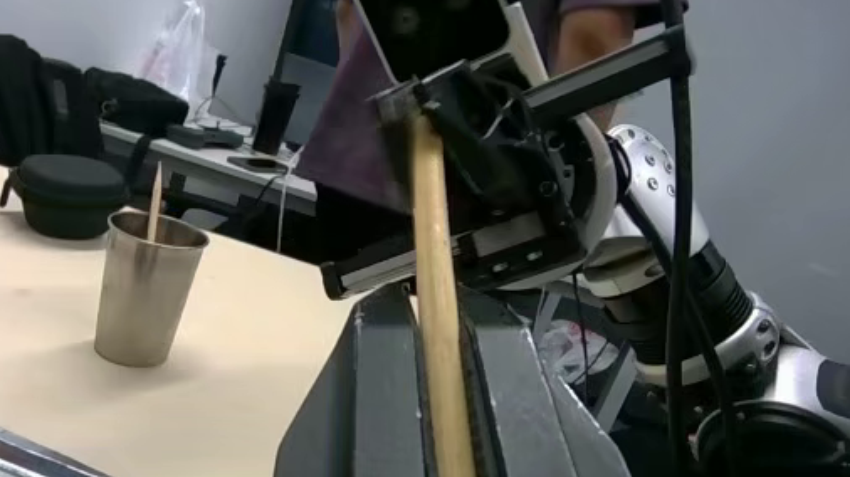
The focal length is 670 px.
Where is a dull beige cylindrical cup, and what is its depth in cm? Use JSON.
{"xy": [146, 274], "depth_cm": 40.7}
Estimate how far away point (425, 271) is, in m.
0.088
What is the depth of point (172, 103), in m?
1.385
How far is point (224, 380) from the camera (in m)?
0.445
